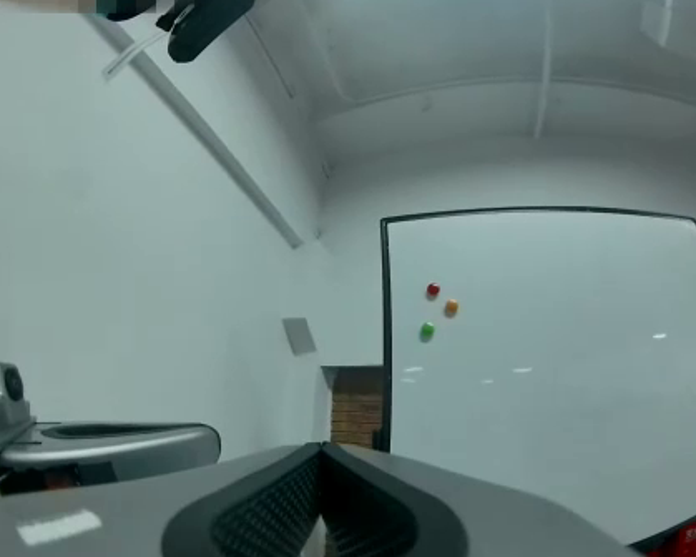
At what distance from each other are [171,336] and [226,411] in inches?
14.31

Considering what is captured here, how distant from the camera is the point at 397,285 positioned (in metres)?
0.625

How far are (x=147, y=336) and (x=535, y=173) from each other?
2.276 meters

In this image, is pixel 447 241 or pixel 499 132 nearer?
pixel 447 241

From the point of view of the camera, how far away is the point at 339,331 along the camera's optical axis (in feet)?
4.550

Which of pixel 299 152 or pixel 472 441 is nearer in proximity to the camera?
pixel 472 441

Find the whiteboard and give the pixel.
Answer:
[568, 364]

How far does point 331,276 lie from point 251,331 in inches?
26.34

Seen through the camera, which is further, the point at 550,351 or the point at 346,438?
the point at 346,438

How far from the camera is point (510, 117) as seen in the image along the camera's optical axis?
1.612 metres

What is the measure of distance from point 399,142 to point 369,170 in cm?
33.8

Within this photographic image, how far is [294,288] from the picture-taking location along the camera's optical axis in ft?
4.602

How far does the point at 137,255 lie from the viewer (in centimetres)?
61.6

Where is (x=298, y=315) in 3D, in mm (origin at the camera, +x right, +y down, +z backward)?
(-264, 190, -1299)

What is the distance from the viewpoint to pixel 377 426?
1196 mm

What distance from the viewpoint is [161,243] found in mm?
708

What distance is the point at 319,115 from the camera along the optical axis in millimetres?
1792

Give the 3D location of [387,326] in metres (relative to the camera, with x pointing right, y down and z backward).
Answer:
(0.095, 0.112, -0.578)
